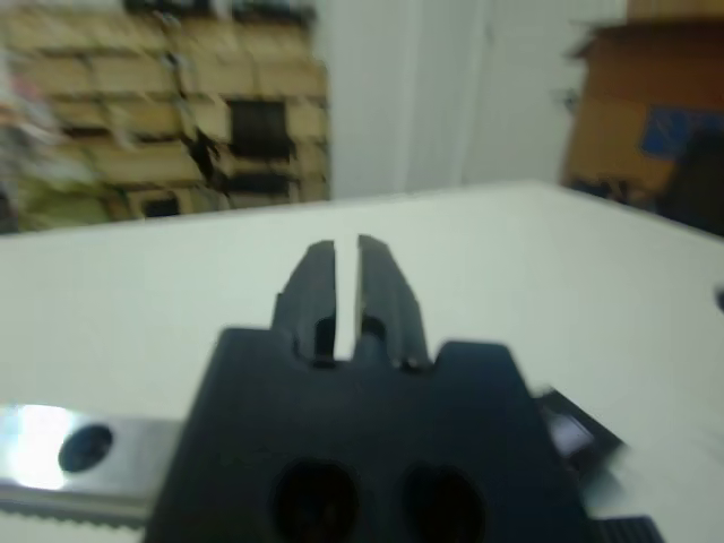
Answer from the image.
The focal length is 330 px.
Question: For the log: distance between the spot at pixel (523, 136) and the spot at pixel (330, 103) in m?
Answer: 1.29

Question: From where the camera sits, does the spot at pixel (523, 136) lie nearer than the spot at pixel (457, 290)? True or false?
Answer: False

Question: How far do you reckon the spot at pixel (199, 53) is from the spot at pixel (457, 290) in m?
Answer: 2.40

Question: which of the spot at pixel (199, 53) and the spot at pixel (580, 359) does the camera see from farther away
Answer: spot at pixel (199, 53)

